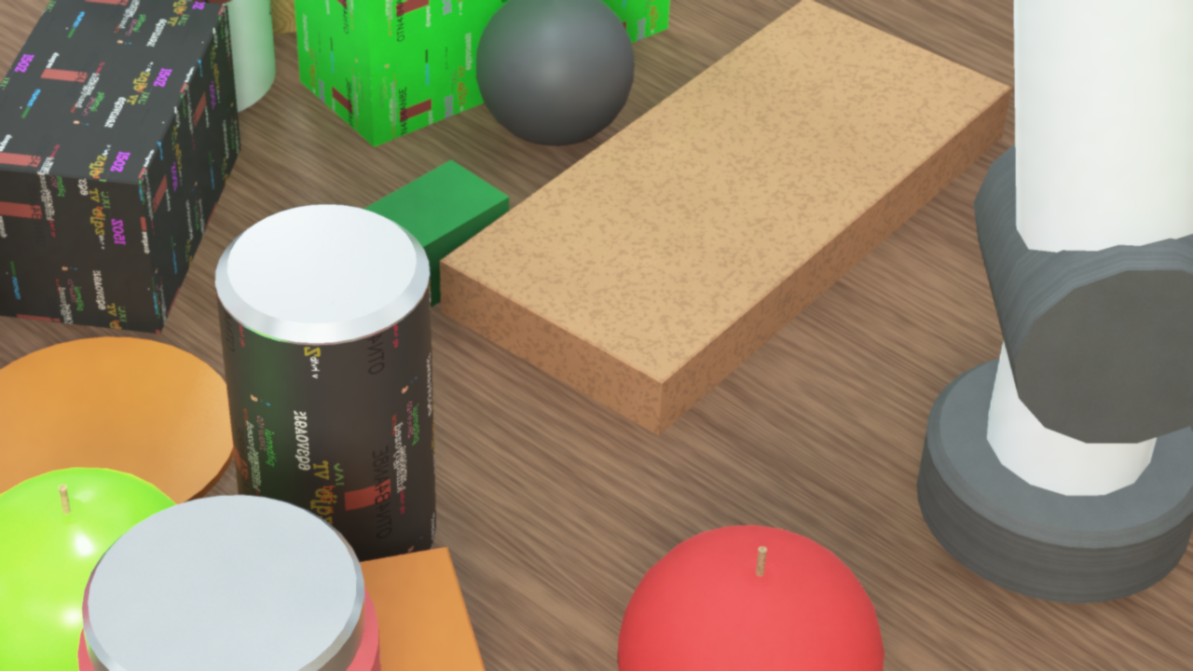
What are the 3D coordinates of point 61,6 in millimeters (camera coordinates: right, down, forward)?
(-212, -130, 871)

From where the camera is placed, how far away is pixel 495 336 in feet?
2.73

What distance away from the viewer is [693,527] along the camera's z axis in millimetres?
766

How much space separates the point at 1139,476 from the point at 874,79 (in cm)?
25.2

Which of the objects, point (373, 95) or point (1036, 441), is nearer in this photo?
point (1036, 441)

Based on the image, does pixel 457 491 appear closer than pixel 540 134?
Yes

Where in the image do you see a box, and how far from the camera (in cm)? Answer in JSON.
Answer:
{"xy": [722, 212], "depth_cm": 85.7}

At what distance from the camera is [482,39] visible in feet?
2.98

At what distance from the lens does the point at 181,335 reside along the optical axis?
32.84 inches

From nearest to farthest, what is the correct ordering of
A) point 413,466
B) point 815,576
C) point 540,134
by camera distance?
point 815,576 < point 413,466 < point 540,134

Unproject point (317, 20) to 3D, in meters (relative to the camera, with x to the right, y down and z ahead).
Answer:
(-0.117, -0.133, 0.923)

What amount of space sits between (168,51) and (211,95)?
27 millimetres

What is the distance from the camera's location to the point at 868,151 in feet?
2.92

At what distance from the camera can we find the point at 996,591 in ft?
2.45

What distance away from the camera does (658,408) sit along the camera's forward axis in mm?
791

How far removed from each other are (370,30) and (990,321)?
0.27 metres

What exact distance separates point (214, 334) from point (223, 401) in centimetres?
4.3

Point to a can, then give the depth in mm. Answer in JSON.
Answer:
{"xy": [333, 373], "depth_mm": 664}

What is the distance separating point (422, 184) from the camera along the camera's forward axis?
857mm
